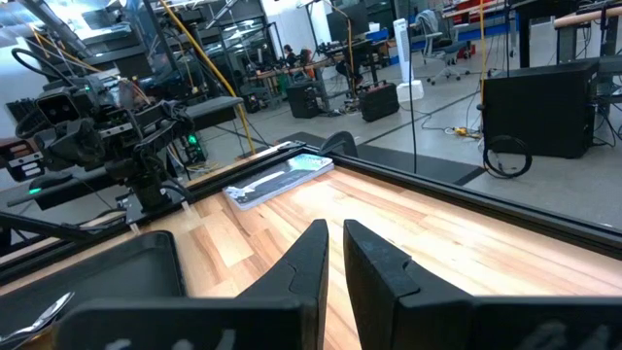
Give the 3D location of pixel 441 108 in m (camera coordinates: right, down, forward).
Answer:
(1.664, -0.853, 3.917)

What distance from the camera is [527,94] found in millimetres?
2039

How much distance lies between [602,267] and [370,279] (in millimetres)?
337

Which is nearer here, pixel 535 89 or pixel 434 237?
pixel 434 237

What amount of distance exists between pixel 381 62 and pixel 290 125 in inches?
73.18

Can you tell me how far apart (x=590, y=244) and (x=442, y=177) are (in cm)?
210.9

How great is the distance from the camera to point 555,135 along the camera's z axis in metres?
2.051

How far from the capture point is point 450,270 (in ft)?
1.086

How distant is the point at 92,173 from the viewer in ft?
3.339

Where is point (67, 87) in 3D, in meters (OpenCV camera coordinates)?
(-0.363, -0.133, 0.467)

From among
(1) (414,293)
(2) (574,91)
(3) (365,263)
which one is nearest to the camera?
(1) (414,293)

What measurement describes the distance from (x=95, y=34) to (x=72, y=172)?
4093 mm

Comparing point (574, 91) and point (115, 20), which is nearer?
point (574, 91)

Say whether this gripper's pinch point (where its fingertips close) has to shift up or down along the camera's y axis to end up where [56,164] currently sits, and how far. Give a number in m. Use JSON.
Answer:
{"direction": "up", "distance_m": 0.035}

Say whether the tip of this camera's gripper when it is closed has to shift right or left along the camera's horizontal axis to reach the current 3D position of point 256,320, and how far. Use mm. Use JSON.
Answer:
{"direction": "left", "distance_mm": 16}

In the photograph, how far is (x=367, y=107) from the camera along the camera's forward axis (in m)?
4.223

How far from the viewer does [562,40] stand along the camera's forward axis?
2.181 meters

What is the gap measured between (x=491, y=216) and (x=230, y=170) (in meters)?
0.592

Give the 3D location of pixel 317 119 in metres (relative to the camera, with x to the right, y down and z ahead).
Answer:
(0.137, -0.940, 5.148)

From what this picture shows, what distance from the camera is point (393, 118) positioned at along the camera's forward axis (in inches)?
161.38

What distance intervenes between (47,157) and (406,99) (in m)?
4.520

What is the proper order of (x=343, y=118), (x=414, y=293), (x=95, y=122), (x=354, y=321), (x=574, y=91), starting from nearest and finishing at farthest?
(x=414, y=293)
(x=354, y=321)
(x=95, y=122)
(x=574, y=91)
(x=343, y=118)

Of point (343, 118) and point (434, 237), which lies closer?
point (434, 237)

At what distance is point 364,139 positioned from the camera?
3.581 meters

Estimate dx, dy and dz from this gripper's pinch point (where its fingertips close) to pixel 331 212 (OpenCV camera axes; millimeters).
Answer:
(26, 39, 391)

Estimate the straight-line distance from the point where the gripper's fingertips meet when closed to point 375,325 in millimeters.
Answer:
38

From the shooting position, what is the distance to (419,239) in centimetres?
38.8
